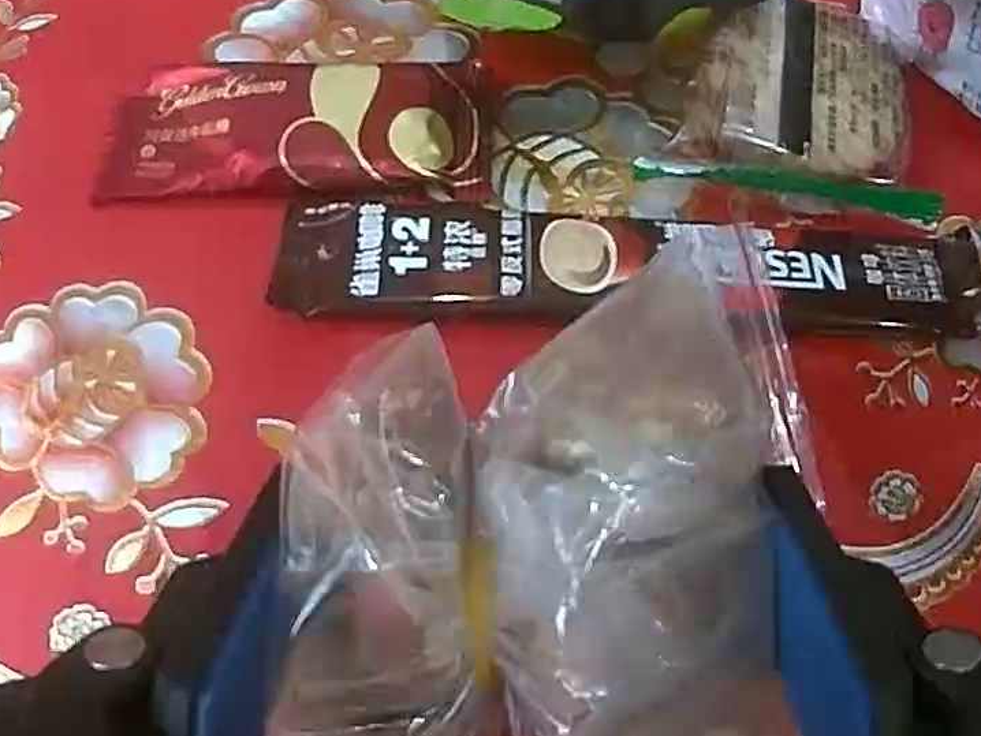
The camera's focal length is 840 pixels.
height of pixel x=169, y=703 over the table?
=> Around 59 mm.
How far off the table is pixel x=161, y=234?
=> Around 0 mm.
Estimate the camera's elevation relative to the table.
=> Around 143 mm.
